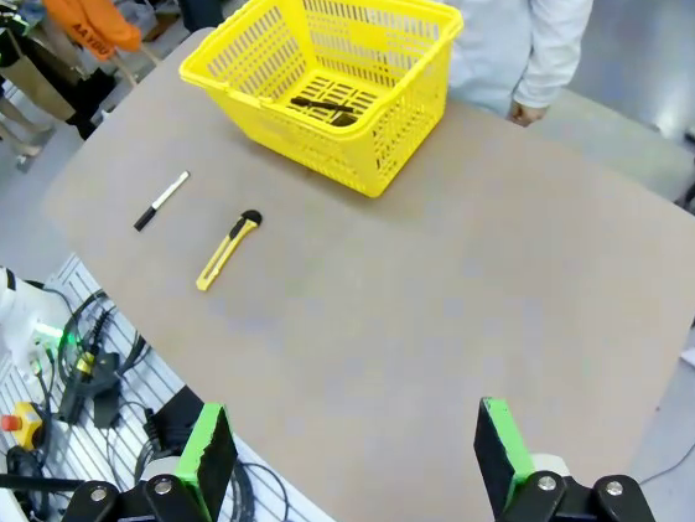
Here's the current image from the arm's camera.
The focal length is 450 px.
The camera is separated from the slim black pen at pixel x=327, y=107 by 29.0in.
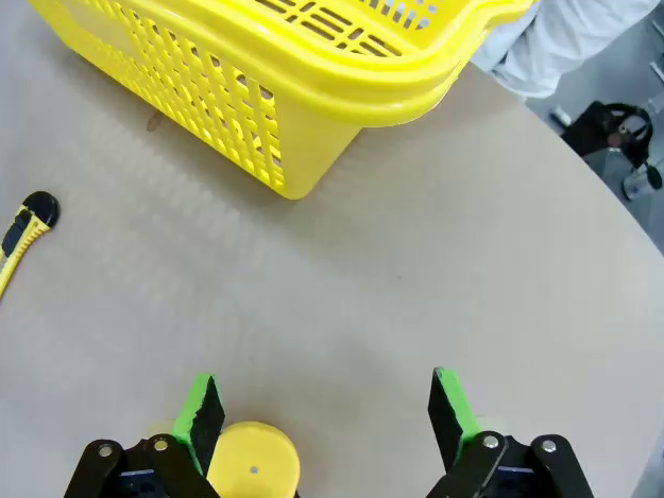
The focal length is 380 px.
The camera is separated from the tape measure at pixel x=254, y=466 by 8.0in.
